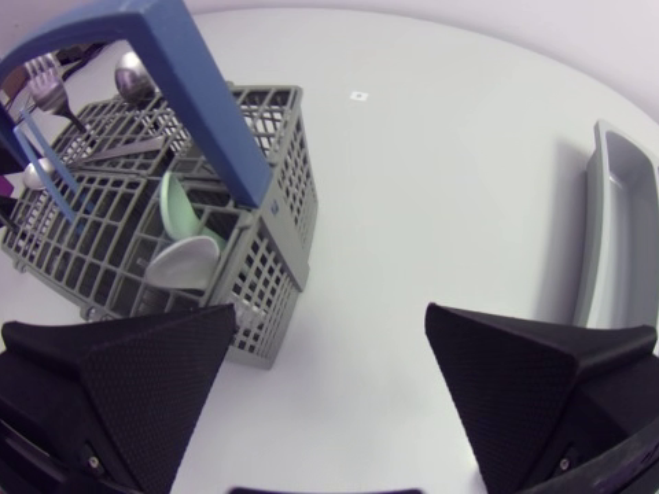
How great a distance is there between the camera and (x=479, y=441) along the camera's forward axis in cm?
6.6

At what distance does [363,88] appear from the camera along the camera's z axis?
0.33 meters

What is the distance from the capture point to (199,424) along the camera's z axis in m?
0.19

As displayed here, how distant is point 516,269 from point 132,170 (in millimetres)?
276

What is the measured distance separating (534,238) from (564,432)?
23.9 centimetres

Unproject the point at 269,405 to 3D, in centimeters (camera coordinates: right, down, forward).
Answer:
(-4.2, 11.1, 19.6)

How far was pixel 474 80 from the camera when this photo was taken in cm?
32.7

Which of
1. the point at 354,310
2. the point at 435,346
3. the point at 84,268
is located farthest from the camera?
the point at 354,310

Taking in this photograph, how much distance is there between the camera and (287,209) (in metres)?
0.16

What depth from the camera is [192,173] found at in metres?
0.14

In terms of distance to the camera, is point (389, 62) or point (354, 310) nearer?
point (354, 310)

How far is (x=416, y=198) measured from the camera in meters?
0.26

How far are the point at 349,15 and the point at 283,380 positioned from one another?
1.813 feet

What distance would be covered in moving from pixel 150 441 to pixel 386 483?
0.598ft

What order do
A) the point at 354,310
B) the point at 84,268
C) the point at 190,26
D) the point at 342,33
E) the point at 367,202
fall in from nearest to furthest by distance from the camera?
the point at 190,26 < the point at 84,268 < the point at 354,310 < the point at 367,202 < the point at 342,33

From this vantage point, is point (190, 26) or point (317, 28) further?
point (317, 28)

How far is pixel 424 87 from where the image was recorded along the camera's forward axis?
325mm

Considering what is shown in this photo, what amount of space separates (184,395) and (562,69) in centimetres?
59.4

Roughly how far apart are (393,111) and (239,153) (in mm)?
254

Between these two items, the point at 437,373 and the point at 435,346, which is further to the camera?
the point at 437,373

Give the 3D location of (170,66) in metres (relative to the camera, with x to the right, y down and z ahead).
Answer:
(-0.041, -0.046, 0.063)

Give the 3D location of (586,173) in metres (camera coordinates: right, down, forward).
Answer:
(0.286, -0.077, 0.252)

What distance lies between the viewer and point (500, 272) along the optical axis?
22.1 cm
